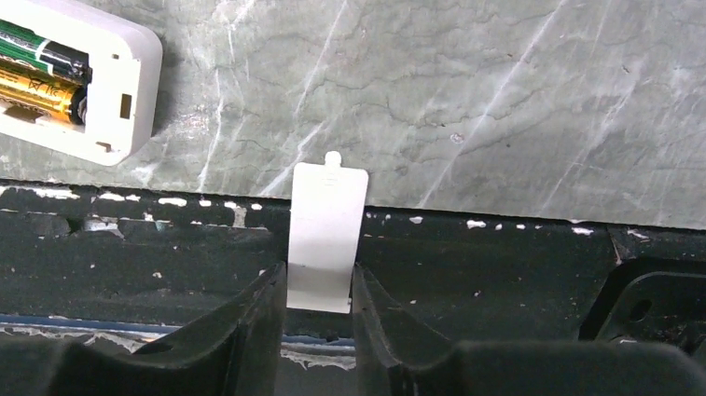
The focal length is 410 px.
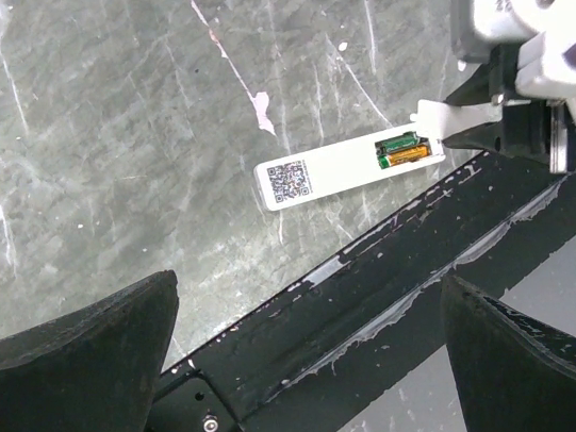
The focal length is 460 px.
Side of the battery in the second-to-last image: left.
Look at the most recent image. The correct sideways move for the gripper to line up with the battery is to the right.
